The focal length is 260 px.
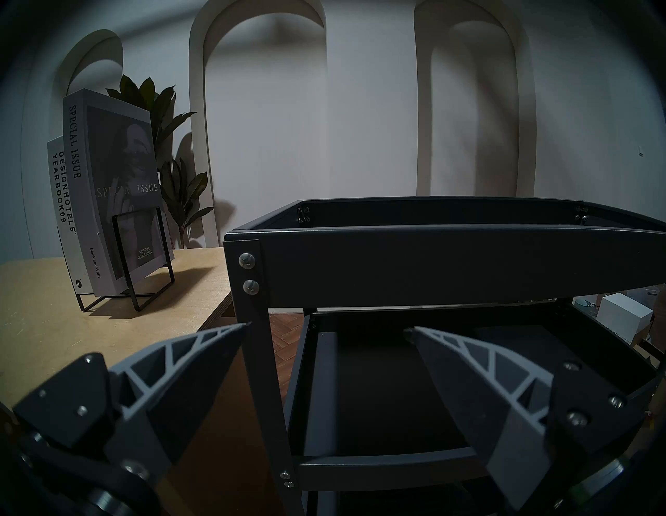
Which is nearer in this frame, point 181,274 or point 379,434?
point 379,434

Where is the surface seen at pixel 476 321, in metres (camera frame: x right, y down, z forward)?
(0.319, 0.136, 0.522)

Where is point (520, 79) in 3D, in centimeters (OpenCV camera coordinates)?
(127.1, -119.1, 136.0)

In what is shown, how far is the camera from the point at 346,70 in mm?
1272

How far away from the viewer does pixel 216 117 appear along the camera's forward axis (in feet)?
4.941

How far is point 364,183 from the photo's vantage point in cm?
144.0

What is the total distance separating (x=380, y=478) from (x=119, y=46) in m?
2.604

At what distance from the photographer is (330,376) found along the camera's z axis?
17.79 inches

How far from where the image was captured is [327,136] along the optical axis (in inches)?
60.24

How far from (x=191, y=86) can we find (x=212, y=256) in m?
1.327

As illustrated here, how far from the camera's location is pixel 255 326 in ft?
0.643

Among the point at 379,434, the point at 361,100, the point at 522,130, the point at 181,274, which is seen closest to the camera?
the point at 379,434

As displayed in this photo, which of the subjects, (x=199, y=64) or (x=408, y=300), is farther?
(x=199, y=64)

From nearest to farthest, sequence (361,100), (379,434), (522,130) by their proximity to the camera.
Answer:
(379,434) → (361,100) → (522,130)

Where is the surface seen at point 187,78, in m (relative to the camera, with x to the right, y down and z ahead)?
(-0.814, -1.032, 1.263)

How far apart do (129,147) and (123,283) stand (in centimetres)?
20.6

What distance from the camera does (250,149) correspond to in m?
1.563

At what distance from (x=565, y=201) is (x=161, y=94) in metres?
1.628

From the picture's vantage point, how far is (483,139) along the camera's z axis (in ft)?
5.016

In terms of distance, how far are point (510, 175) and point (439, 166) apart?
52.0 centimetres

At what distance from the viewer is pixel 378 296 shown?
18.5 centimetres

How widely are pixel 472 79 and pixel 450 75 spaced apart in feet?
0.494

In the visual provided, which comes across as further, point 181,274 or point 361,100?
point 361,100
